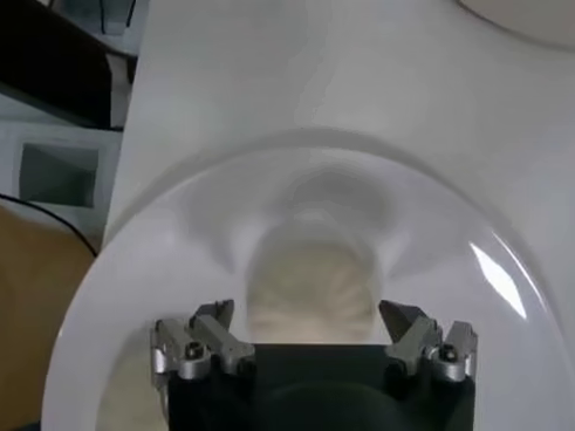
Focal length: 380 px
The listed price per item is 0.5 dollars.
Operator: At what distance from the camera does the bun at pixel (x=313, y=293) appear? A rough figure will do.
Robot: 10 inches
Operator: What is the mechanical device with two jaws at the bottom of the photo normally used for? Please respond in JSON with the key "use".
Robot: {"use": "grasping and holding objects"}
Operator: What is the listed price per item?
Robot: 0.5 dollars.
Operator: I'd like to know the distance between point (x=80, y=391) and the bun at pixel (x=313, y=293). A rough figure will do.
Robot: 6 inches
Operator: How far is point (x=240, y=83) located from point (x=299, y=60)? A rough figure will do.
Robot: 2 inches
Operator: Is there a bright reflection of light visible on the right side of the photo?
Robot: Yes, there is.
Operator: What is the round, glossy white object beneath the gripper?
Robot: It is a white plate.
